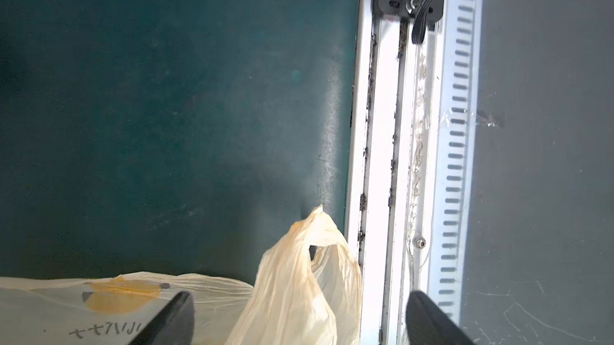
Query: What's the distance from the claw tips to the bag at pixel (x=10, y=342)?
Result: About 27.5cm from the bag at pixel (x=10, y=342).
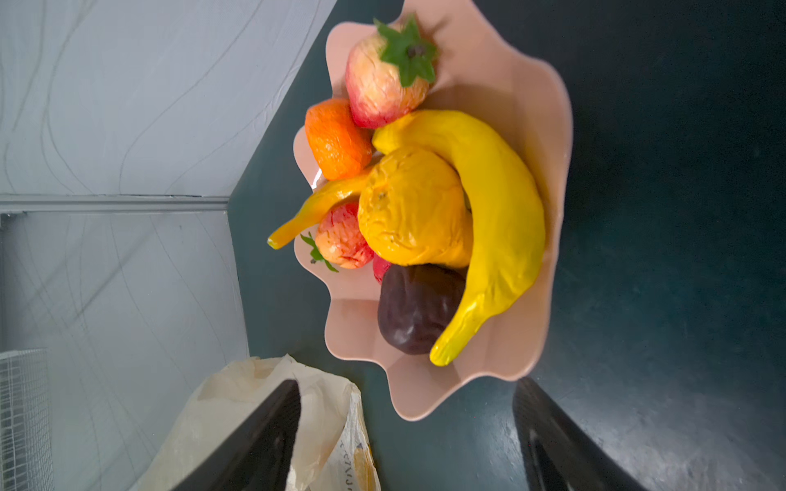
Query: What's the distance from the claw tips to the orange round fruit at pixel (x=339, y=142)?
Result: About 17.4cm from the orange round fruit at pixel (x=339, y=142).
